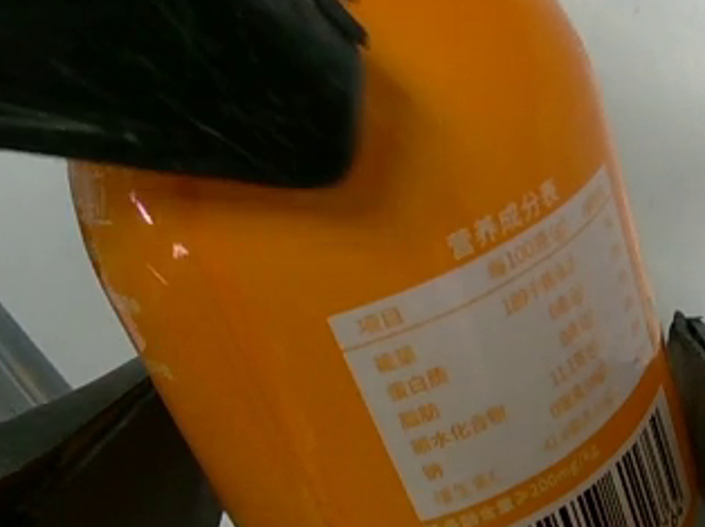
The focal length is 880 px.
What's the range from the camera to the orange-filled bottle at (418,337)? If something is missing from the image, reply unknown. -> 8.5 centimeters
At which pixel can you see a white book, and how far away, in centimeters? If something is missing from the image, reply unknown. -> unknown
I need the actual distance from the spot at pixel (497,380) to the spot at pixel (492,442), not the on-screen one. -> 0.7 centimeters
Please tell me the depth of the spot at pixel (126,492) as seen from the camera. -> 10.3 centimeters
